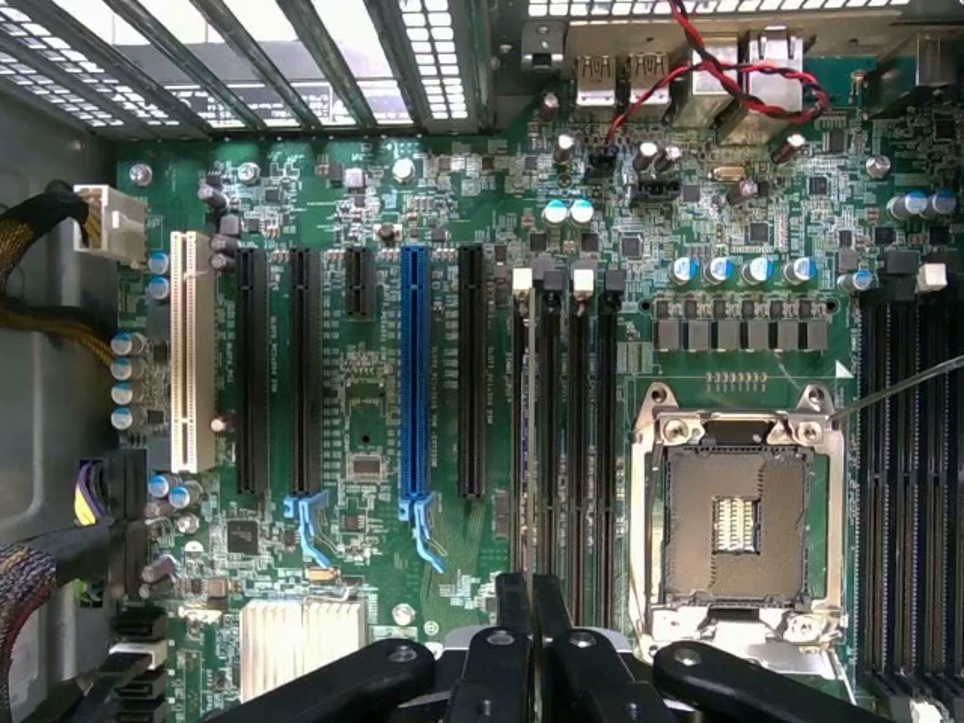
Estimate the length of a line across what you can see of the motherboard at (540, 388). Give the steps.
Actual size ≈ 28.2 cm
Endpoints: (120, 404), (892, 376)
Size in the image = √((892 − 120)² + (404 − 376)²) = 773 px
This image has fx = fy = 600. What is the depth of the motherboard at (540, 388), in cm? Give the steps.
Distance = focal length × actual size ÷ size in the image = 600 × 28.2 ÷ 773 = 21.9 cm
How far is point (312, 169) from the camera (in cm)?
22.1
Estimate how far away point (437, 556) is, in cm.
22.1
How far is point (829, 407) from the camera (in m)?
0.213
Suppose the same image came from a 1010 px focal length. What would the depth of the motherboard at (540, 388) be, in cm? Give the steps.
Distance = focal length × actual size ÷ size in the image = 1010 × 28.2 ÷ 773 = 36.8 cm
